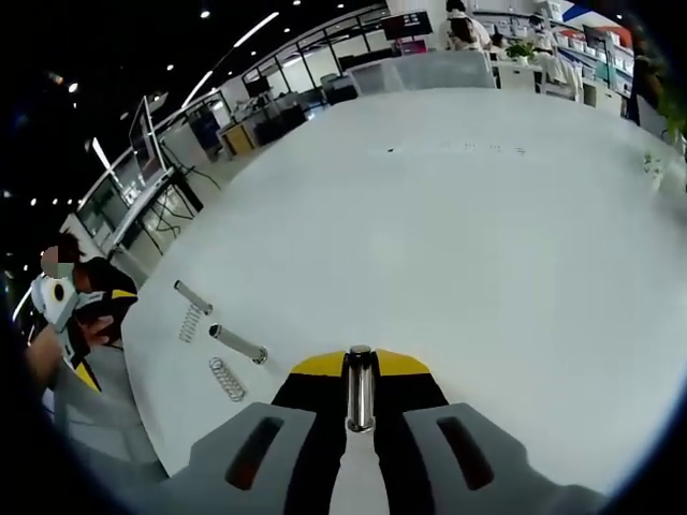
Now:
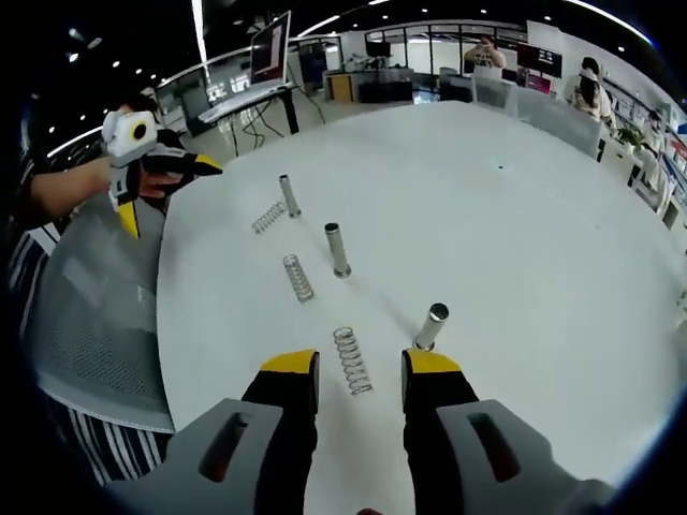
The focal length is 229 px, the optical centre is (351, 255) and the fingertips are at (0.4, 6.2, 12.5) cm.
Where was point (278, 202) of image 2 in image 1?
[191, 304]
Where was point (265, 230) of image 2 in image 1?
[191, 336]
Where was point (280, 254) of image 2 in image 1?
[207, 360]
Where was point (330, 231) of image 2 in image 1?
[215, 334]
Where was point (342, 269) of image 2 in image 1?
[257, 357]
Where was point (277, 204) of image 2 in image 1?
[191, 306]
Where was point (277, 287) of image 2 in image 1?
[213, 393]
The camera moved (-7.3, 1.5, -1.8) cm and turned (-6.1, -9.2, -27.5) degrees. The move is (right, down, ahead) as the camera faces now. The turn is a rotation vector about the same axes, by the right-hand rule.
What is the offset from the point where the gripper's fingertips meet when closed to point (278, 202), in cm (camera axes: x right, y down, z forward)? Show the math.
Match in image 1: (191, 304)
Lens distortion: too large to triangulate
Estimated depth ≈ 29.1 cm
Right of the camera ≈ -9.8 cm
Down from the camera ≈ -7.1 cm
From the fingertips = (right, down, depth) - fingertips = (-9.8, -7.1, 29.1) - (0.4, 6.2, 12.5) = (-10.2, -13.3, 16.6) cm
Between the fingers? no
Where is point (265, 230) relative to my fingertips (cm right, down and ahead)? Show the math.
Match in image 1: (191, 336)
Lens distortion: too large to triangulate
Estimated depth ≈ 27.8 cm
Right of the camera ≈ -11.0 cm
Down from the camera ≈ -3.2 cm
From the fingertips = (right, down, depth) - fingertips = (-11.0, -3.2, 27.8) - (0.4, 6.2, 12.5) = (-11.4, -9.4, 15.3) cm
Between the fingers? no
